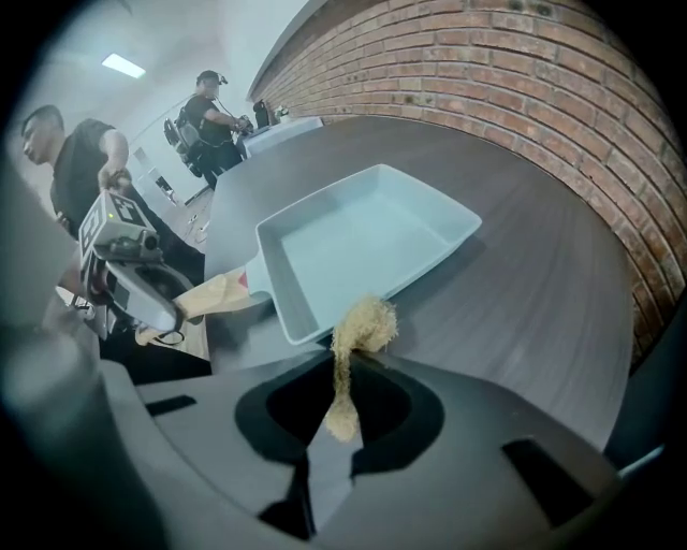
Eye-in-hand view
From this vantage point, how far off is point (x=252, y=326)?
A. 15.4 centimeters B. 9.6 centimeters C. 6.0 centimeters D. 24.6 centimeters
A.
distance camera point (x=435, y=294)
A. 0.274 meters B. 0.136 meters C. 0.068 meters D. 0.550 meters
B.
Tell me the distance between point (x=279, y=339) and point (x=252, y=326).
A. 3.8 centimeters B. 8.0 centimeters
A.
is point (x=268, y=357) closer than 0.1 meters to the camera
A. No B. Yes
A.
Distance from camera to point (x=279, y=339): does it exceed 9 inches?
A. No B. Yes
A.
